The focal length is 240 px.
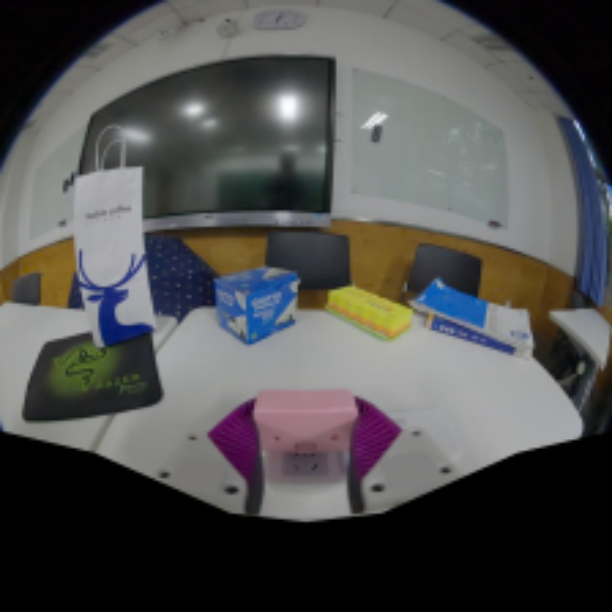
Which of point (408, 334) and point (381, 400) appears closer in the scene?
point (381, 400)

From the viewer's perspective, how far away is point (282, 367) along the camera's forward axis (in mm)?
312

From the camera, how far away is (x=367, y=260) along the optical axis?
1489mm

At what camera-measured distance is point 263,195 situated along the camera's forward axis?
118.1 centimetres

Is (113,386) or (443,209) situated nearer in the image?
(113,386)

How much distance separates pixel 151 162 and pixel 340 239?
122.9cm

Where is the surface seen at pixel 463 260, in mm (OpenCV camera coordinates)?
(879, -248, 1115)

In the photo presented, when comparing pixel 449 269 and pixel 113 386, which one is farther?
pixel 449 269

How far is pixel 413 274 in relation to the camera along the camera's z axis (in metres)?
1.244

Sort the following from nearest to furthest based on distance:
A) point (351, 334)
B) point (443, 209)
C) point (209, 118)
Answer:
1. point (351, 334)
2. point (209, 118)
3. point (443, 209)

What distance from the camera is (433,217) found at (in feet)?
4.602

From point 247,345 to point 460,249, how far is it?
69.23 inches

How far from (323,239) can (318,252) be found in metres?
0.075

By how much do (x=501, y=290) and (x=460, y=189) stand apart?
107.0 centimetres

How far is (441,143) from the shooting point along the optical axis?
3.806 ft

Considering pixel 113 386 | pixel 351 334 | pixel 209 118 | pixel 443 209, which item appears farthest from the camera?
pixel 443 209

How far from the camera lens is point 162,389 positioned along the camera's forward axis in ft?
0.792

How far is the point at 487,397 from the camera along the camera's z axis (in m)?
0.239

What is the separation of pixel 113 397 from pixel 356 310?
413 millimetres

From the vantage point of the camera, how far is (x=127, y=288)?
30.2 cm

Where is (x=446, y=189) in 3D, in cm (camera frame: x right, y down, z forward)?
(98.1, -80.6, 131.2)

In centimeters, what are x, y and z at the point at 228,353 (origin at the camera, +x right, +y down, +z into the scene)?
(-11.4, 7.1, 33.0)

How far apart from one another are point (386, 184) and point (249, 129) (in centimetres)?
88.1
